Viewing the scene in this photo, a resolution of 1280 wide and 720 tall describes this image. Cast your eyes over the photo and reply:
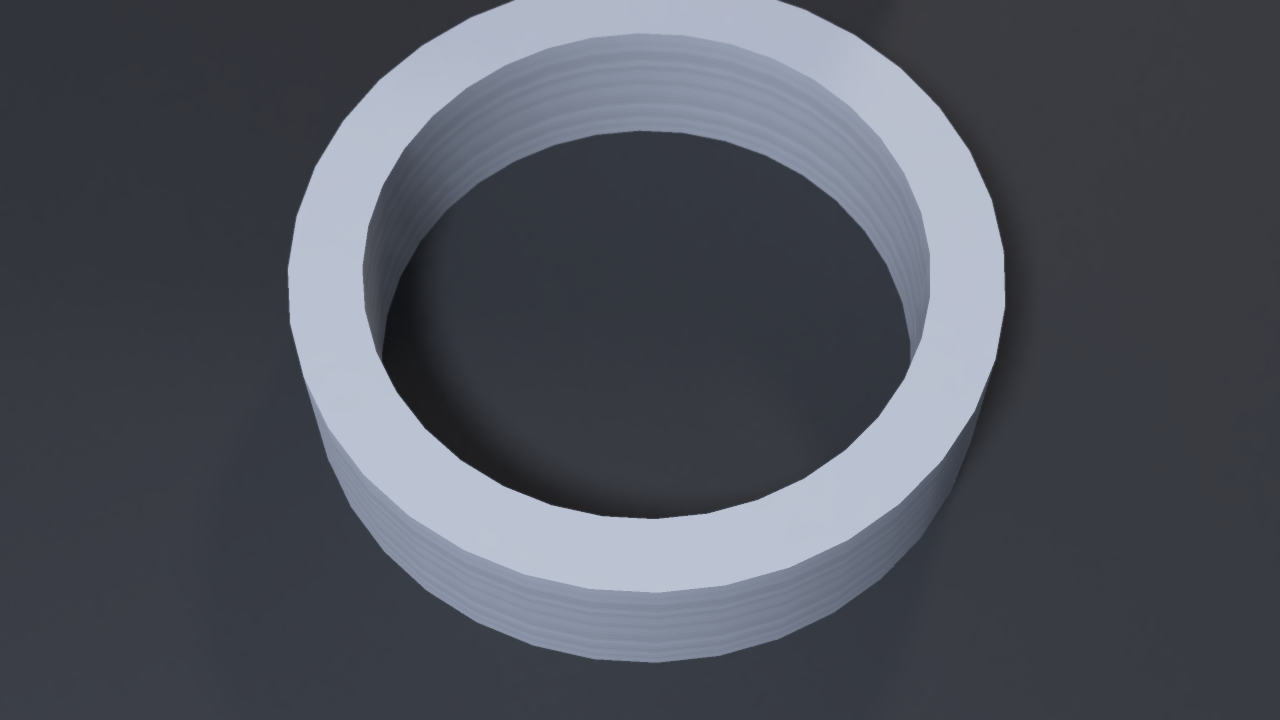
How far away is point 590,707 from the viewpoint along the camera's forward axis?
0.28m

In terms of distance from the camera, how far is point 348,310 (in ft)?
0.92

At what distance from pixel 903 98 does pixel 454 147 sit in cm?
6.5

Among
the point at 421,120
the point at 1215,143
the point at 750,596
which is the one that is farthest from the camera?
the point at 1215,143

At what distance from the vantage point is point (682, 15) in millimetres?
303

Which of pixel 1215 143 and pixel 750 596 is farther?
pixel 1215 143

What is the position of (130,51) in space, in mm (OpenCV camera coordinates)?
(-79, -48, 330)

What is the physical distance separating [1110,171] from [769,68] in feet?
0.19

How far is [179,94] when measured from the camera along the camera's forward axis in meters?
0.33

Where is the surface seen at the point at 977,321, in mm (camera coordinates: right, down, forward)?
(44, -5, 279)

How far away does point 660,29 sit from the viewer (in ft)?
0.99

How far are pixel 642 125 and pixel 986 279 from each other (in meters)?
0.07

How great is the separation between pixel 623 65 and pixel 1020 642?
10.0 centimetres

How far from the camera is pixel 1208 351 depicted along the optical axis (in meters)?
0.30

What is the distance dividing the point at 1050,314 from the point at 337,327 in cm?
10.3

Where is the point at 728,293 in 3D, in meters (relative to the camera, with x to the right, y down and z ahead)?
(0.013, -0.010, 0.309)

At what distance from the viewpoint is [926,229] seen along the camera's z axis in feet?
0.94

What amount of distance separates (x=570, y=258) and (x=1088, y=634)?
0.09 meters

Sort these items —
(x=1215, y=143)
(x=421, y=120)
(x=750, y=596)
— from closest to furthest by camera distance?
(x=750, y=596), (x=421, y=120), (x=1215, y=143)

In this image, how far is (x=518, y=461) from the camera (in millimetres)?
296

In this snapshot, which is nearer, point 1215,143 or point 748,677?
point 748,677

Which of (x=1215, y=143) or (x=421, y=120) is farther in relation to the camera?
(x=1215, y=143)

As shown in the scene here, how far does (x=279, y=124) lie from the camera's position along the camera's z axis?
32.3 cm
